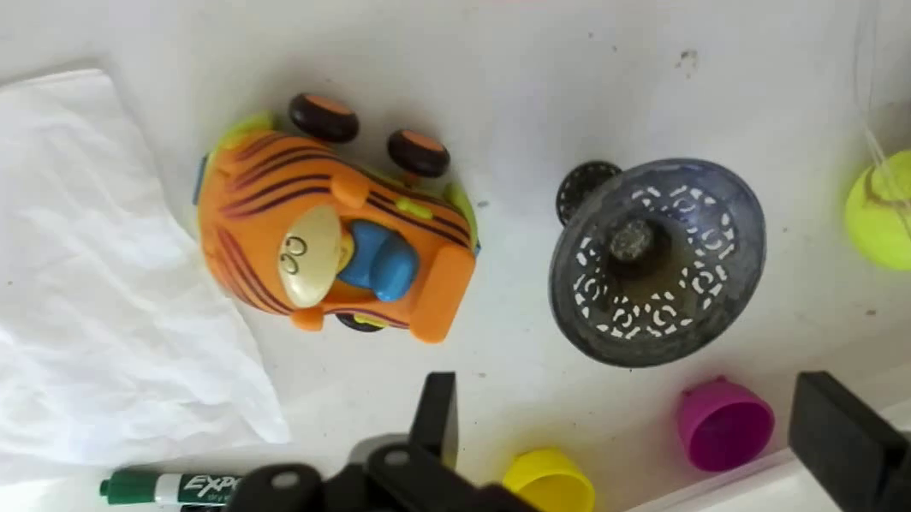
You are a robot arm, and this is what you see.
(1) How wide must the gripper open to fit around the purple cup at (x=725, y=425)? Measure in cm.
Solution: Approx. 5.9 cm
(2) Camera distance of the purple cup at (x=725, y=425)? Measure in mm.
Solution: Approx. 413 mm
